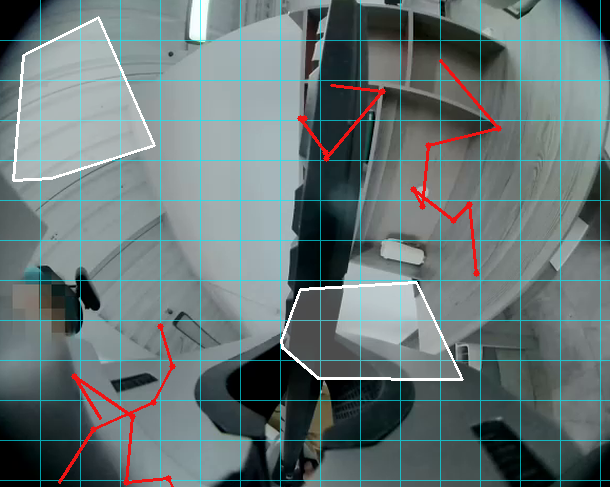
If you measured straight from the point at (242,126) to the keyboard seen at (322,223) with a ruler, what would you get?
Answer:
0.362 metres
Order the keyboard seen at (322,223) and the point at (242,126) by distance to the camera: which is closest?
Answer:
the keyboard seen at (322,223)
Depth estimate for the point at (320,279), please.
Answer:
0.069 metres
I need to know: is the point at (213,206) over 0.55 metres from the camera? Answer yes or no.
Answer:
no
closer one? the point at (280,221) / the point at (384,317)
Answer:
the point at (280,221)
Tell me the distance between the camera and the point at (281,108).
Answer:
0.258 metres
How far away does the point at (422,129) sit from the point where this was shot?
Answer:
0.192 metres
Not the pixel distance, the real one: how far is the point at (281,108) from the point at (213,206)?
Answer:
0.317 metres
